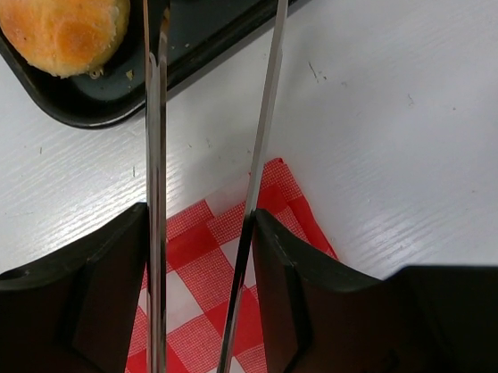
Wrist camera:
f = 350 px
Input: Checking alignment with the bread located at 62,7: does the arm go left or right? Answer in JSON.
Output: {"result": "left"}
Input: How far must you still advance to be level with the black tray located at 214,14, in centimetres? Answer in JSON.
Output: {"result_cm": 10.6}
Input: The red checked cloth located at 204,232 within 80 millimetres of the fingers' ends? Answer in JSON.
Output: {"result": true}
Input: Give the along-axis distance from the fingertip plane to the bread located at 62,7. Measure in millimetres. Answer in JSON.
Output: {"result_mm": 78}
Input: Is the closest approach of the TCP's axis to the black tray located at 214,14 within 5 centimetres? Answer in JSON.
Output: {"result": true}
